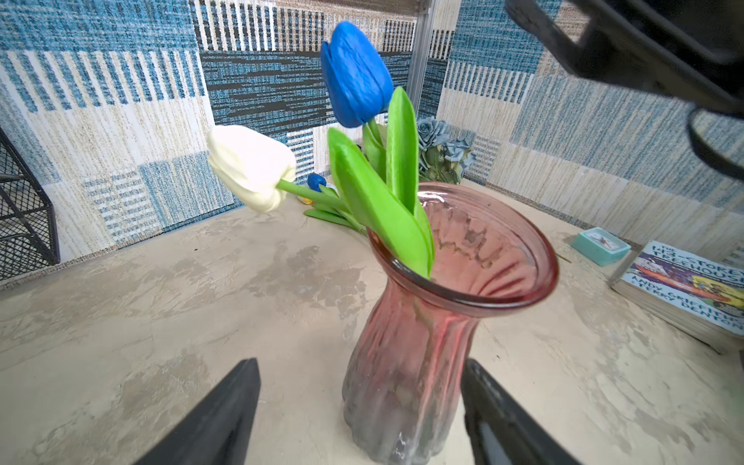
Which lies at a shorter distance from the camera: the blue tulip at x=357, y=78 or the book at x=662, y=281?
The closer one is the blue tulip.

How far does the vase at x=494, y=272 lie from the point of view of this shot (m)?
The camera is 0.155 m from the vase at x=494, y=272.

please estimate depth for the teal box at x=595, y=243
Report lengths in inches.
About 18.6 in from the camera.

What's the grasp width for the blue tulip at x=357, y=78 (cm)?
About 3.1 cm, judging by the image.

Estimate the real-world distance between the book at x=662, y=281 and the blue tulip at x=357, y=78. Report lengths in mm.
It comes to 582 mm.

